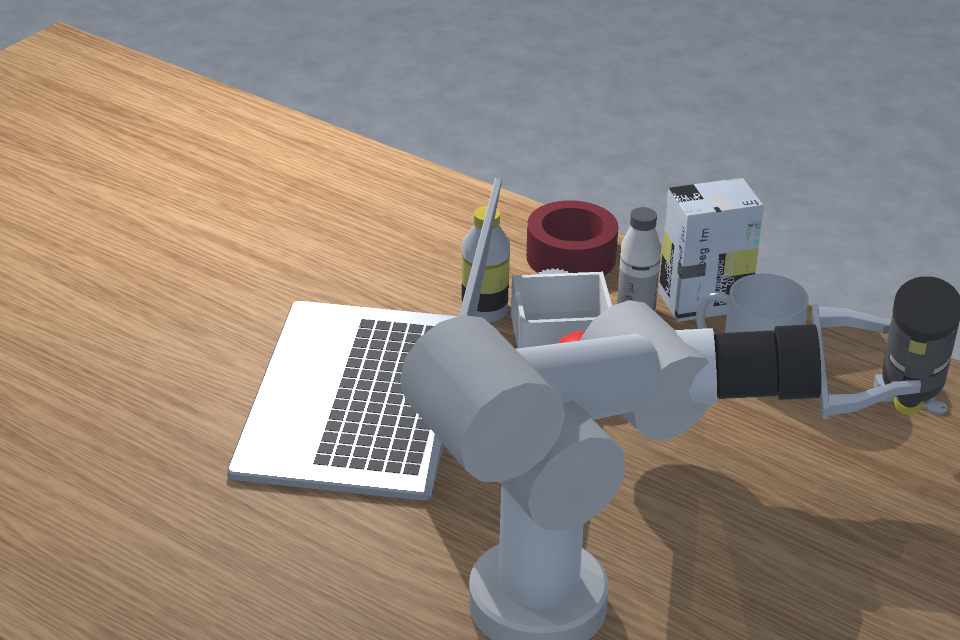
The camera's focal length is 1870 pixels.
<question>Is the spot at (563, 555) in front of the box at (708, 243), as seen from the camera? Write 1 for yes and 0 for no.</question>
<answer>1</answer>
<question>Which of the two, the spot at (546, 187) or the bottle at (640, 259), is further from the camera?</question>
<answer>spot at (546, 187)</answer>
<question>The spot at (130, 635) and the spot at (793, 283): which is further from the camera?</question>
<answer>spot at (793, 283)</answer>
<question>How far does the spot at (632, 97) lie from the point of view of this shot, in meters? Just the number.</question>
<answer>4.09</answer>
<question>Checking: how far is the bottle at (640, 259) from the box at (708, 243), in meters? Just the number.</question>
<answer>0.08</answer>
